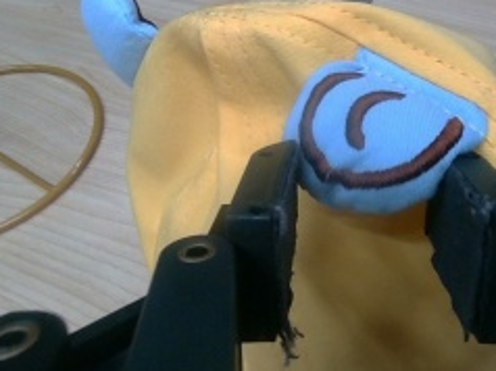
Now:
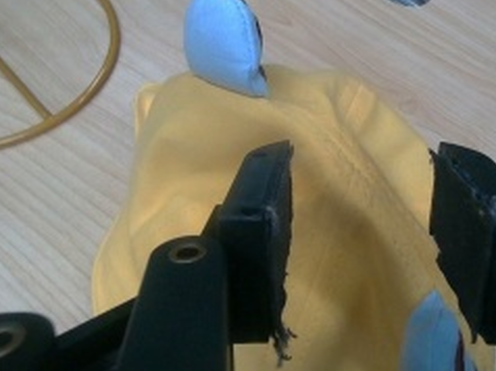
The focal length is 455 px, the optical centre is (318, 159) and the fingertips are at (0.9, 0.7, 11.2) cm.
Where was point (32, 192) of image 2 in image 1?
[49, 255]
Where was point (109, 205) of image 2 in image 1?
[122, 248]
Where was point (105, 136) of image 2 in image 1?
[106, 191]
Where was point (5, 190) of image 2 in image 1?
[24, 260]
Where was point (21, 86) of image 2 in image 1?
[23, 170]
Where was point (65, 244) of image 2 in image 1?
[87, 292]
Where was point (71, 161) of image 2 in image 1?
[80, 219]
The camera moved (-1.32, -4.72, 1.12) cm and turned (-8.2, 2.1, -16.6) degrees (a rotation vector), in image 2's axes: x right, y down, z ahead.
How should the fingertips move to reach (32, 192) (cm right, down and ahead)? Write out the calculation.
Same point in image 1: (49, 255)
Lens distortion: small
Corrected for the turn = (49, 255) rotated by (8.2, -2.1, 16.6) degrees = (21, 107)
Parallax in y = 107 − 192 = -85 px
Pixels from centre = 107 − 159 = -52 px
Depth = (focal length × move down − pixels from centre × move ahead) ÷ parallax = (455 × (-4.72) − (-52) × 1.12) ÷ (-85) = (-2147.6 − (-58.24)) ÷ (-85) = -2089.36 ÷ (-85) = 24.6 cm
Right of the camera = (x − centre x) × depth ÷ focal length = (32 − 318) × 24.6 ÷ 455 = -15.5 cm
Down from the camera = (y − centre y) × depth ÷ focal length = (192 − 159) × 24.6 ÷ 455 = 1.8 cm
From the fingertips = (right, down, depth) − fingertips = (-15.5, 1.8, 24.6) − (0.9, 0.7, 11.2) = (-16.4, 1.1, 13.4) cm
Between the fingers? no
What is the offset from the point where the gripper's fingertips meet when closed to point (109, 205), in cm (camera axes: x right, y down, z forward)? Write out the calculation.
Same point in image 1: (122, 248)
Lens distortion: small
Corrected for the turn = (122, 248) rotated by (8.2, -2.1, 16.6) degrees = (96, 121)
Parallax in y = 121 − 205 = -84 px
Pixels from centre = 121 − 159 = -38 px
Depth = (focal length × move down − pixels from centre × move ahead) ÷ parallax = (455 × (-4.72) − (-38) × 1.12) ÷ (-84) = (-2147.6 − (-42.56)) ÷ (-84) = -2105.04 ÷ (-84) = 25.1 cm
Right of the camera = (x − centre x) × depth ÷ focal length = (109 − 318) × 25.1 ÷ 455 = -11.5 cm
Down from the camera = (y − centre y) × depth ÷ focal length = (205 − 159) × 25.1 ÷ 455 = 2.5 cm
From the fingertips = (right, down, depth) − fingertips = (-11.5, 2.5, 25.1) − (0.9, 0.7, 11.2) = (-12.4, 1.8, 13.9) cm
Between the fingers? no
